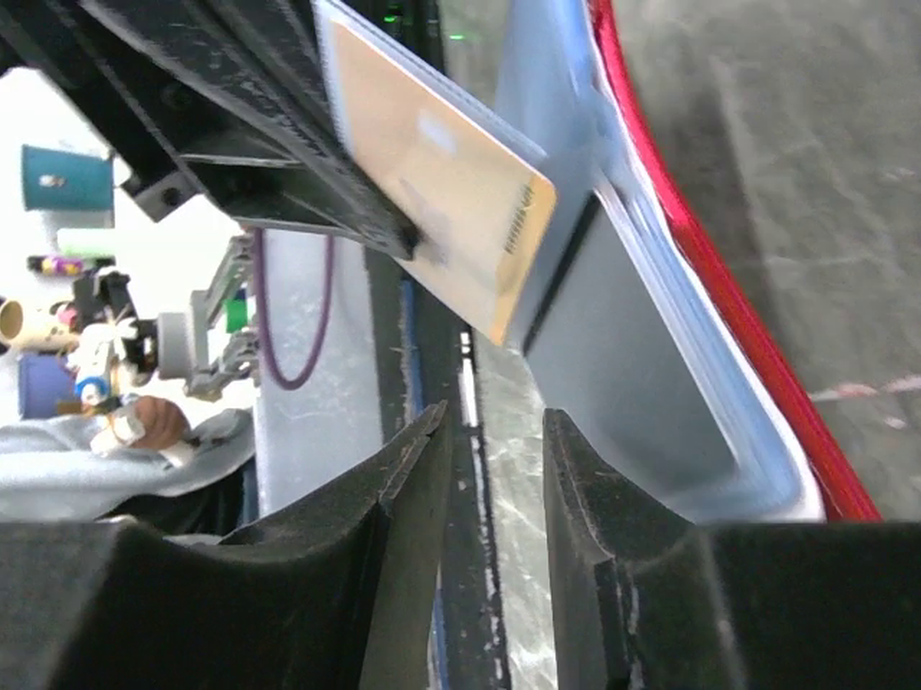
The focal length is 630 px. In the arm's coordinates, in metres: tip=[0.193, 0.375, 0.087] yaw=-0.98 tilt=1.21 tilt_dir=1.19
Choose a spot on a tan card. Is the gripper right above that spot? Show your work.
Tan card: pixel (436, 187)
Spot straight below the gripper: (712, 404)
Error right in the picture ≈ 0.002 m
Error up in the picture ≈ 0.053 m
Picture right, in the arm's axes = (cos(yaw), sin(yaw)) = (cos(-0.98), sin(-0.98)) = (0.557, -0.830)
Picture up, in the arm's axes = (-sin(yaw), cos(yaw)) = (0.830, 0.557)
Move = error right × picture right + error up × picture up = 0.002 × (0.557, -0.830) + 0.053 × (0.830, 0.557) = (0.045, 0.028) m
Goal = tip + move = (0.193, 0.375) + (0.045, 0.028) = (0.238, 0.403) m
Distance to move = √(0.045² + 0.028²) = 0.053 m
Lined up (within 0.02 m)? 0.053 ≥ 0.02, so no
